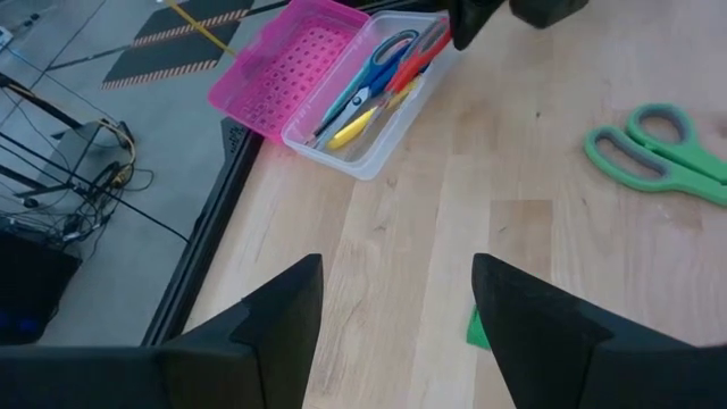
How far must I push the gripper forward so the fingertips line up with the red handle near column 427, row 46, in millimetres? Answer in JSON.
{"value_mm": 329}
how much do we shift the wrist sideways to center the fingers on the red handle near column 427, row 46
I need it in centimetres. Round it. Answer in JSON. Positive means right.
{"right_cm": 5}
